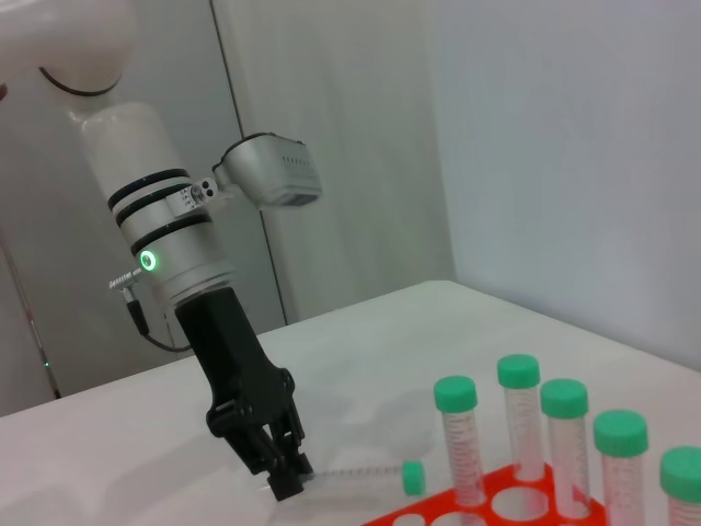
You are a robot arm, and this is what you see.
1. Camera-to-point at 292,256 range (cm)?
194.0
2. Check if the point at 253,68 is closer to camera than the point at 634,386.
no
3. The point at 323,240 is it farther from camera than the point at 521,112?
yes
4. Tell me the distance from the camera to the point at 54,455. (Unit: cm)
63.6
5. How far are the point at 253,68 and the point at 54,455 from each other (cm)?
130.8
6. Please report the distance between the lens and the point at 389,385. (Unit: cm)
66.7
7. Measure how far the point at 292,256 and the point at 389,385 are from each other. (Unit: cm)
130.1
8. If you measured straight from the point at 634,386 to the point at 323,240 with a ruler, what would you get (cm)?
114.8
